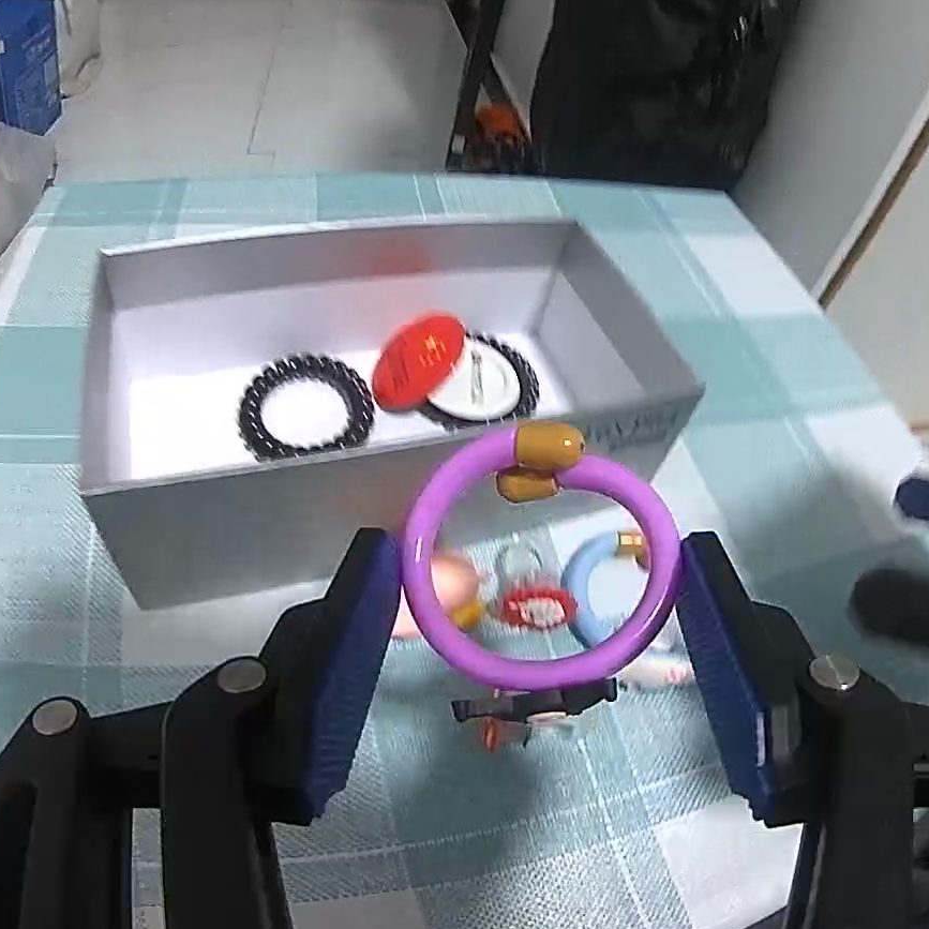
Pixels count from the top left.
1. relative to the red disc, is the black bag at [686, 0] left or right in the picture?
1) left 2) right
2
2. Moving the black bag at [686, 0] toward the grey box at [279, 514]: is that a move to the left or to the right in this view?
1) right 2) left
2
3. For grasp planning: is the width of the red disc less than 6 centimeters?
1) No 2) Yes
2
